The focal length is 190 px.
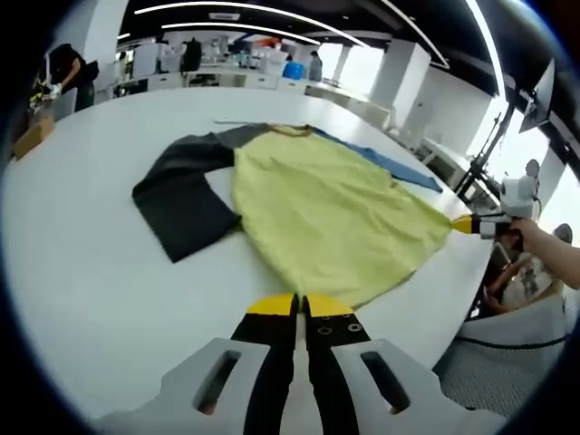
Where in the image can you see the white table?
(81, 272)

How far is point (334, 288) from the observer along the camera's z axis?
0.16 m

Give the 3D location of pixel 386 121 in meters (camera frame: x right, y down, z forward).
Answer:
(1.618, -1.692, 2.973)

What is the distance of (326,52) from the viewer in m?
4.12

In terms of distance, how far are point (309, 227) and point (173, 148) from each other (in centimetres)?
26.2

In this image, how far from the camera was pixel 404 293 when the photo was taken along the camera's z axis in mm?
184

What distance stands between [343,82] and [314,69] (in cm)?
199.1

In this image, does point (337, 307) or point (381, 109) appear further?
point (381, 109)

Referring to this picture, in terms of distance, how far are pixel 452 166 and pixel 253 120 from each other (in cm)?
202.3

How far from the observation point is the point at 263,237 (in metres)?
0.19

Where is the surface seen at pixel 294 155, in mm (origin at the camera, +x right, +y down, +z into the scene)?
(-8, -107, 341)

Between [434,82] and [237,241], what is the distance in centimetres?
517.5

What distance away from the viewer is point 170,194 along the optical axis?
196 mm

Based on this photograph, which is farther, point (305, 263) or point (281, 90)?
point (281, 90)

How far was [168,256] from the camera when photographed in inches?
5.88

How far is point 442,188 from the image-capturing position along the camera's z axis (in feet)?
1.68

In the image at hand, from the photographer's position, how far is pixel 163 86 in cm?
138.1

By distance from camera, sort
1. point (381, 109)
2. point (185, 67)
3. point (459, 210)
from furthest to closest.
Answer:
point (381, 109)
point (185, 67)
point (459, 210)
